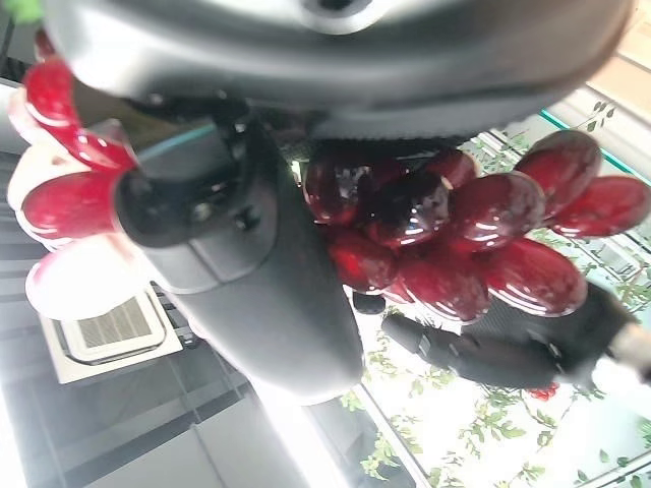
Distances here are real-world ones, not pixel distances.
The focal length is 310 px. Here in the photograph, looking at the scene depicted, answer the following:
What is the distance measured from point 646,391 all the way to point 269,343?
1.018 feet

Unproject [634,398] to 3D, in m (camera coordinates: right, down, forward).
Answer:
(0.242, 0.115, 0.238)

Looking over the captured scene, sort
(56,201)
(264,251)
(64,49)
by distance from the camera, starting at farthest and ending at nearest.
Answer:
(56,201) > (264,251) > (64,49)

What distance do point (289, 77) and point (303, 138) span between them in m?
0.02

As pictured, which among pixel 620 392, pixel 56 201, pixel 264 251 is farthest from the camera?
pixel 620 392

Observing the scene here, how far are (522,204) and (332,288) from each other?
6.0 cm

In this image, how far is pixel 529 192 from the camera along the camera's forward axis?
0.09 m

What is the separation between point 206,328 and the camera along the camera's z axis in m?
0.08

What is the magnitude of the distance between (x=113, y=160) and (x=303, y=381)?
0.09m

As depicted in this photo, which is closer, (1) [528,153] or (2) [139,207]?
(2) [139,207]

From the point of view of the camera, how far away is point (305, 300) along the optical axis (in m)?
0.08

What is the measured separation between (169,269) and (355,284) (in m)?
0.06

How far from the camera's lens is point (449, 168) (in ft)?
0.33

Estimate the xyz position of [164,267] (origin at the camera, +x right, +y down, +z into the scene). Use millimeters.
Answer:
(-33, 3, 63)

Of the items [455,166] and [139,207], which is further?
[455,166]

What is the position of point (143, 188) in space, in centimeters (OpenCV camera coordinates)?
(-3.6, -1.3, 6.1)

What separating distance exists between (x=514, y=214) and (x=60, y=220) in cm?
13.9

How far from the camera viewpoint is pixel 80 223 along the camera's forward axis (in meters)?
0.10

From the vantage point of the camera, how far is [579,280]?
0.10 m

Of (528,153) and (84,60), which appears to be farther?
(528,153)

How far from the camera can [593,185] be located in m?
0.10

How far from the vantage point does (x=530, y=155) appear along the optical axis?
107 mm

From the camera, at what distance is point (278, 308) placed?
0.252ft
